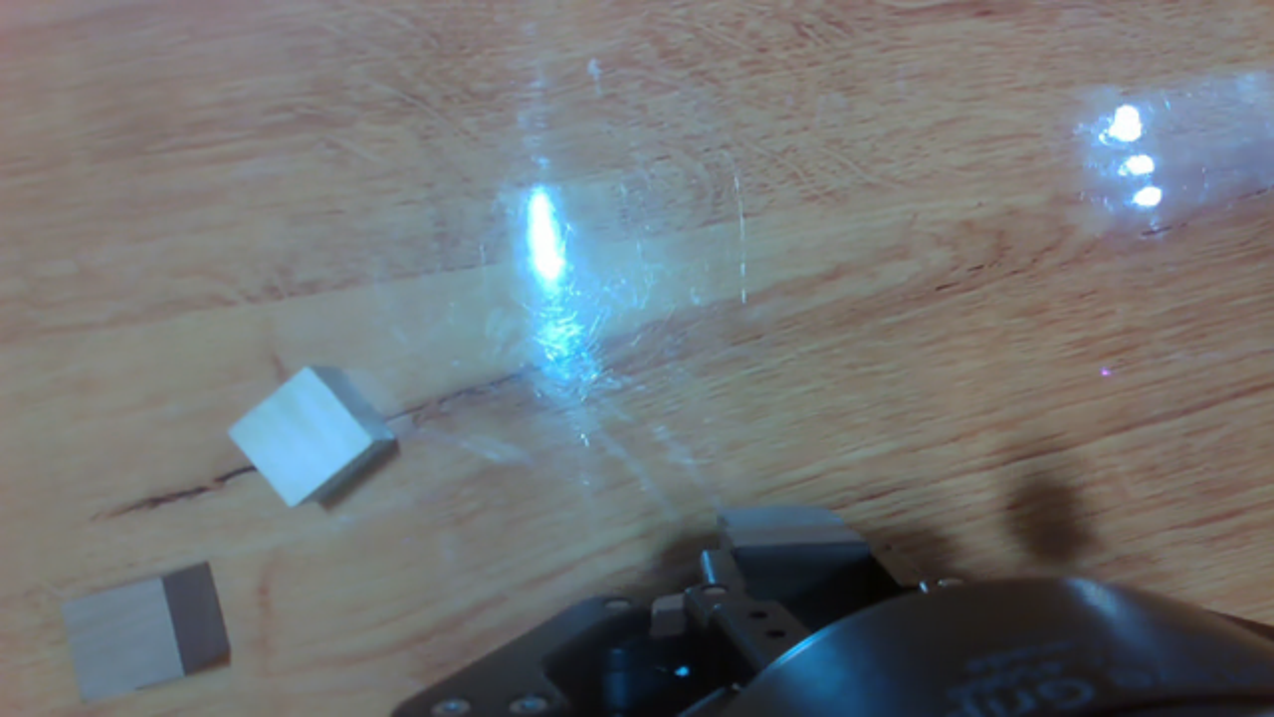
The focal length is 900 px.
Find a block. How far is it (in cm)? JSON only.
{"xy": [311, 437], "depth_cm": 26.1}
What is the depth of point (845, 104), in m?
0.302
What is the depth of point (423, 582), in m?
0.291
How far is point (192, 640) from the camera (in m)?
0.267
